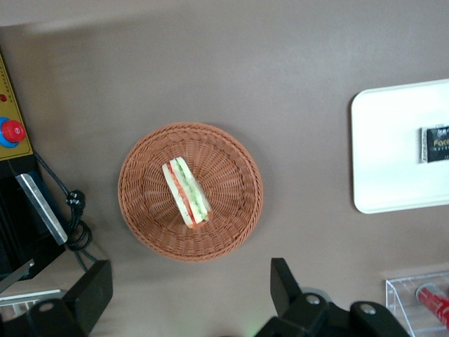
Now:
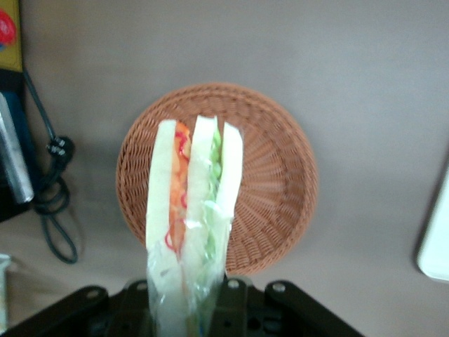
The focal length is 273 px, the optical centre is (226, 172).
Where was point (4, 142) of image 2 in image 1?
[39, 205]
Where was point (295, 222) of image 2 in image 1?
[254, 203]
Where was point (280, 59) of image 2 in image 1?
[210, 92]
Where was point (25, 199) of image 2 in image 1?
[63, 241]
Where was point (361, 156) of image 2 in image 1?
[288, 142]
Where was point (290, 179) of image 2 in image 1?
[242, 173]
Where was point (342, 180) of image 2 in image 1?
[281, 162]
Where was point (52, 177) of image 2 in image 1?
[75, 222]
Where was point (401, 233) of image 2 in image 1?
[336, 188]
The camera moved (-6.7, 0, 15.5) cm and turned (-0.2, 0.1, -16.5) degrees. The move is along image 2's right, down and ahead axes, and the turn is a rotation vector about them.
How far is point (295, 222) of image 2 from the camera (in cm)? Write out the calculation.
In image 1: (254, 203)
Lens distortion: small
With the camera's turn undone = (254, 203) rotated by (0.2, -0.1, 16.5) degrees = (244, 209)
Parallax in x = 244 - 295 = -51 px
Pixels from centre = 244 - 226 = 18 px
Depth = (focal length · move right - pixels from centre · move ahead) / parallax = (273 · (-6.7) - 18 · 15.5) / (-51) = (-1829.1 - 279) / (-51) = -2108.1 / (-51) = 41.3 cm
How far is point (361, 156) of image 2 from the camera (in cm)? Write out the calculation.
In image 1: (288, 142)
Lens distortion: small
With the camera's turn undone = (288, 142) rotated by (0.2, -0.1, 16.5) degrees = (294, 160)
Parallax in x = 294 - 361 = -67 px
Pixels from centre = 294 - 226 = 68 px
Depth = (focal length · move right - pixels from centre · move ahead) / parallax = (273 · (-6.7) - 68 · 15.5) / (-67) = (-1829.1 - 1054) / (-67) = -2883.1 / (-67) = 43.0 cm
